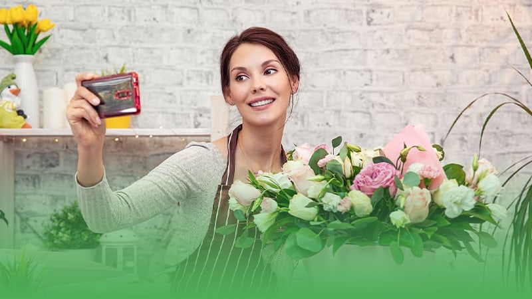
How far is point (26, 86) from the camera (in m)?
2.857
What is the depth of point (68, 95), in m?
2.859
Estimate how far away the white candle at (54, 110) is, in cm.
282.0
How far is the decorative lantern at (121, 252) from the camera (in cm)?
279.1
